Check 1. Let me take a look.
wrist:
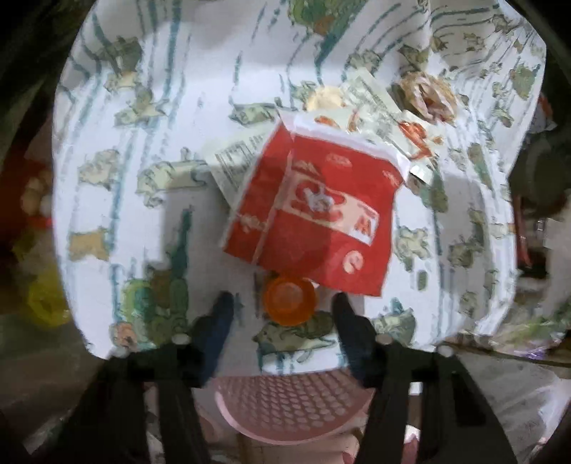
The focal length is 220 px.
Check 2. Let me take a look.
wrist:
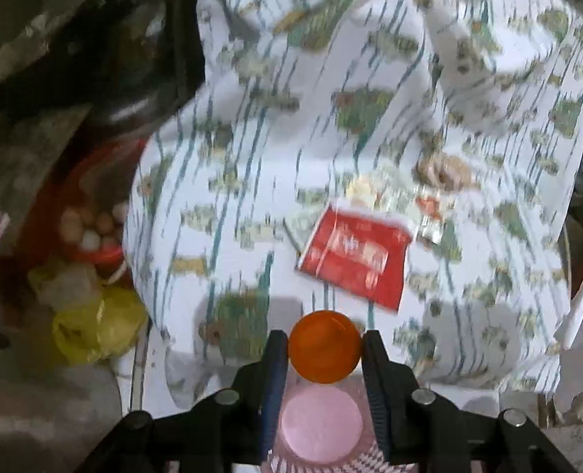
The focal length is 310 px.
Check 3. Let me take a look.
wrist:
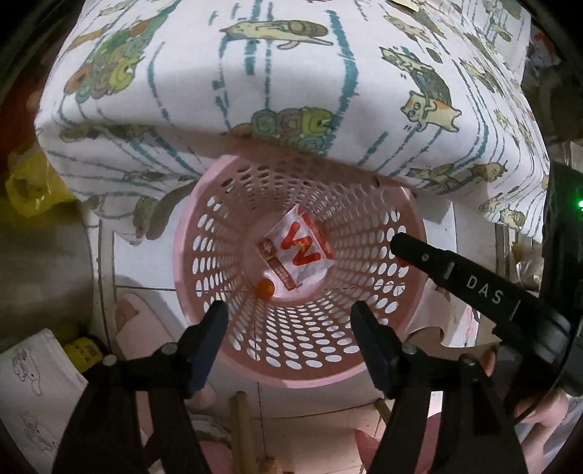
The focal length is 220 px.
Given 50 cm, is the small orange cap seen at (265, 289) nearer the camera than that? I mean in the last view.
Yes.

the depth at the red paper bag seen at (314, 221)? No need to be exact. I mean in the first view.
Roughly 10 cm.

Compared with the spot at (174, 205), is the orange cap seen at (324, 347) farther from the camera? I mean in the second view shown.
No.

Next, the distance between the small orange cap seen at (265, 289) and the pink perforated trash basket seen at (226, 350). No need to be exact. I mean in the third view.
The distance is about 21 cm.

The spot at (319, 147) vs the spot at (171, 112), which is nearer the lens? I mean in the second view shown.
The spot at (319, 147) is nearer the lens.

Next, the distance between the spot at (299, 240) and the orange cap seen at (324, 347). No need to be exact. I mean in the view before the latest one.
Just about 21 cm.

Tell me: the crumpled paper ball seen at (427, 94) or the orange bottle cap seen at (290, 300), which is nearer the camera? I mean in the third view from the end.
The orange bottle cap is nearer.

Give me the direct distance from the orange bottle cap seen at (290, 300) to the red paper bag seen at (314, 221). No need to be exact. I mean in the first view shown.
My estimate is 5 cm.

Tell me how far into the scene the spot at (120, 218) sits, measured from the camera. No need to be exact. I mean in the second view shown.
Around 49 cm.

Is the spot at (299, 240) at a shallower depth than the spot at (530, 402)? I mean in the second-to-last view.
Yes.

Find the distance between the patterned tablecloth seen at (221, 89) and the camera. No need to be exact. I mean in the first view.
Depth: 14 cm.

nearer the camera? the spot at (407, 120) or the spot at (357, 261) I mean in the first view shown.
the spot at (357, 261)

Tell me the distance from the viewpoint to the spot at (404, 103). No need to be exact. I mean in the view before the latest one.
It's 32 cm away.

